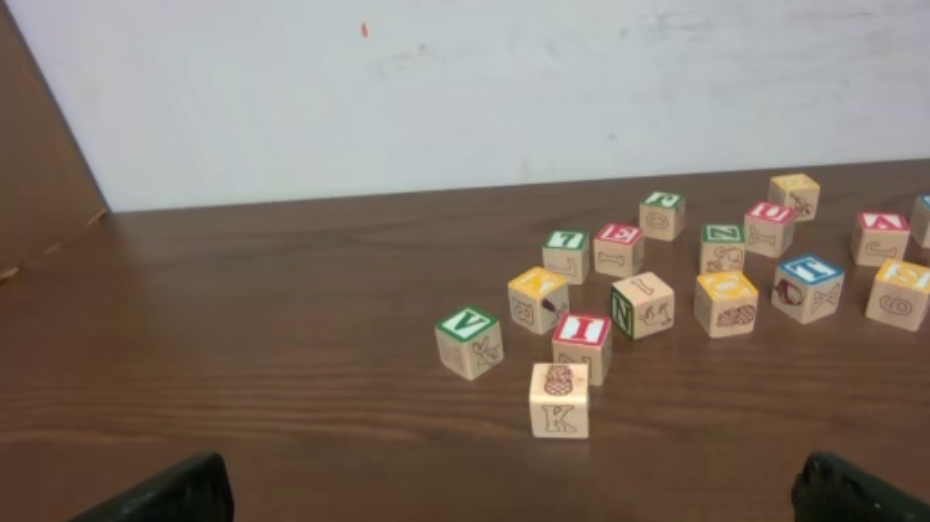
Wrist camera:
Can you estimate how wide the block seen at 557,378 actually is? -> 30 mm.
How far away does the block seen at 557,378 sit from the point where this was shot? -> 314 mm.
